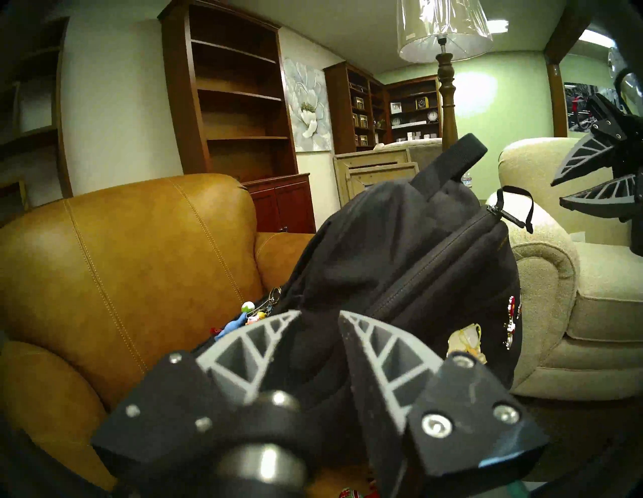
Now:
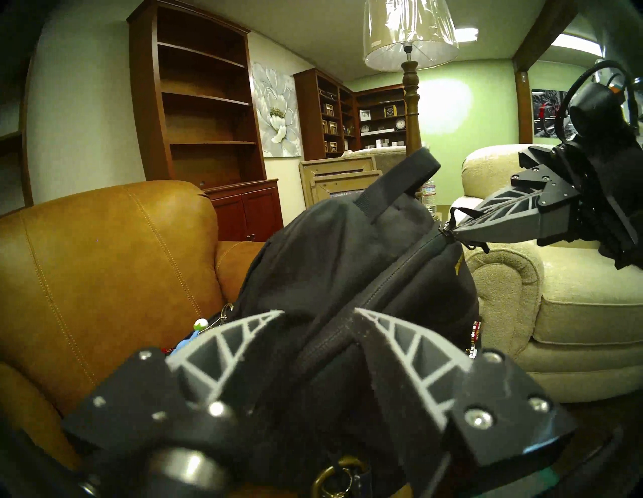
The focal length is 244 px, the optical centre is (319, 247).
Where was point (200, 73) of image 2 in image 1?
[233, 70]
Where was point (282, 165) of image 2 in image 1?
[313, 159]
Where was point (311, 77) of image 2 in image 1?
[341, 70]
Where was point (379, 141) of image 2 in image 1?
[410, 133]
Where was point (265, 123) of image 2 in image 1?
[297, 118]
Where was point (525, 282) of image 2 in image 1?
[561, 276]
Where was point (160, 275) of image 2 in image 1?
[205, 262]
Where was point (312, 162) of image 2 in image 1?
[345, 155]
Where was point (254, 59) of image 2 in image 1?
[285, 54]
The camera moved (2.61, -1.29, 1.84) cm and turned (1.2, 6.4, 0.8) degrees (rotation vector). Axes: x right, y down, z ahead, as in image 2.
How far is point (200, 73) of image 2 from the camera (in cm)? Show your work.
Match in image 1: (233, 70)
Lens distortion: too large to triangulate
Estimated depth ≈ 171.5 cm
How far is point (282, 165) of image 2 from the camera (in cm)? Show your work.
Match in image 1: (313, 159)
Lens distortion: small
Without the rotation = (313, 159) rotated by (-1.2, -6.4, -0.8) degrees = (284, 164)
Disparity in x = 284 - 282 = 2 px, too small to triangulate
Estimated depth ≈ 282.7 cm
